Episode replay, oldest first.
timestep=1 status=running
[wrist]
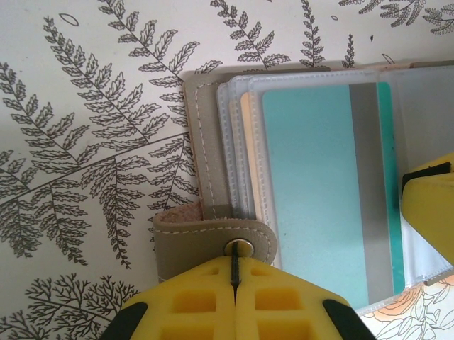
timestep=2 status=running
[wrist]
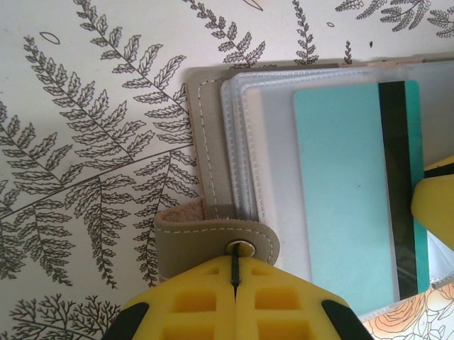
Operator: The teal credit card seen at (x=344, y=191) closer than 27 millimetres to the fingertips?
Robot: No
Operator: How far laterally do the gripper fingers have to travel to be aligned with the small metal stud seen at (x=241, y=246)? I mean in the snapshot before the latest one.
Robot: 2 millimetres to the right
